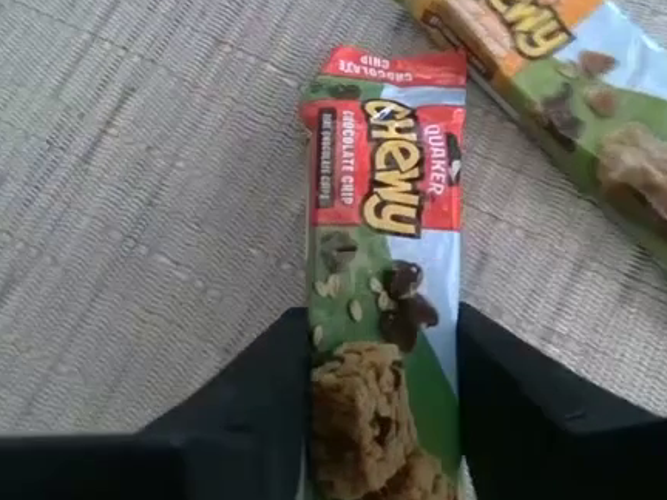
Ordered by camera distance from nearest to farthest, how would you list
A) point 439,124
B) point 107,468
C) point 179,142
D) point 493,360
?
point 107,468 < point 493,360 < point 439,124 < point 179,142

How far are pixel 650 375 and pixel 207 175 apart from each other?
0.115 metres

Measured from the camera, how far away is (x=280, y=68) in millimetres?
129

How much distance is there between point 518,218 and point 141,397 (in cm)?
9.9

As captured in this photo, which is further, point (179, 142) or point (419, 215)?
point (179, 142)

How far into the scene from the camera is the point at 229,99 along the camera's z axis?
5.06 inches

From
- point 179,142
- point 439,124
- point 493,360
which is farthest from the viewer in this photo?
point 179,142

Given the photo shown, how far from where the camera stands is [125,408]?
11.7 cm

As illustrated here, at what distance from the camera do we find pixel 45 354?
120mm

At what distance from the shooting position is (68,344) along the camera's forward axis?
12.0 cm

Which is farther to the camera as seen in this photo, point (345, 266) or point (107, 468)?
point (345, 266)

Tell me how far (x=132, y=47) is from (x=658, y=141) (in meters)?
0.129

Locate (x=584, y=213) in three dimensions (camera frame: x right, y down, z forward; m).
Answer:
(0.060, -0.009, 0.121)

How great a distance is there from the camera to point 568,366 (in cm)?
11.5

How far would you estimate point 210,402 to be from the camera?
0.066 metres

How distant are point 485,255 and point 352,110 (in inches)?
1.88

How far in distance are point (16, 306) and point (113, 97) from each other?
2.28 inches

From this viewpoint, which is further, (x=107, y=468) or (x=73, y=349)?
(x=73, y=349)

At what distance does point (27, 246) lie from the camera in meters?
0.124

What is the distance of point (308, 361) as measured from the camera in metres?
0.093

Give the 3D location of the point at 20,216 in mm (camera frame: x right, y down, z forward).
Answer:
(-79, -8, 125)

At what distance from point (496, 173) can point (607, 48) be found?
3.6cm

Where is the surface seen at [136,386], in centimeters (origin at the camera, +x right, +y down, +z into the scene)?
(-4.6, 3.2, 11.7)
